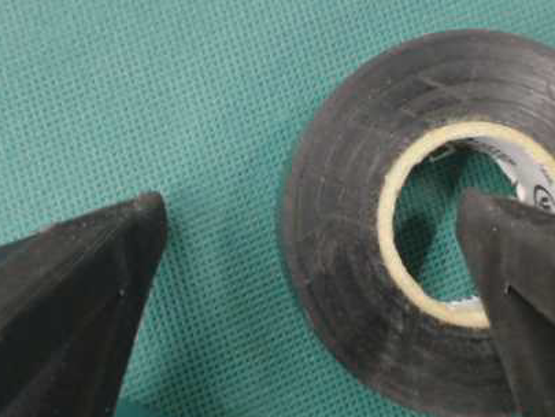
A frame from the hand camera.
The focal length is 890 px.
From the surface at (76, 306) to the surface at (311, 279) it is 5.6 cm.
A straight line from the black tape roll @ (344, 206) to the surface at (158, 198) would be 3.3 cm long.
The z-distance from the camera to the surface at (311, 279) is 15.8 cm.
